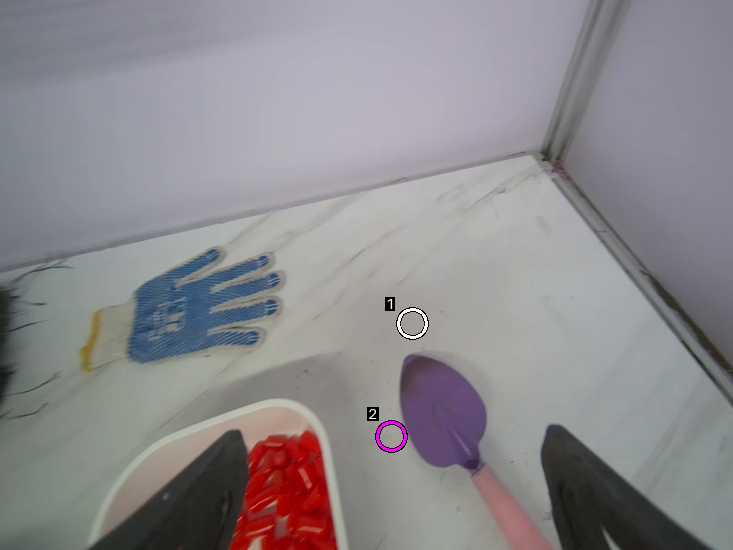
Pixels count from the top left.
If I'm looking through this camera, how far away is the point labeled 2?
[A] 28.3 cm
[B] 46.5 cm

[A]

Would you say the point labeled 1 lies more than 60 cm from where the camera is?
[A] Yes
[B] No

[B]

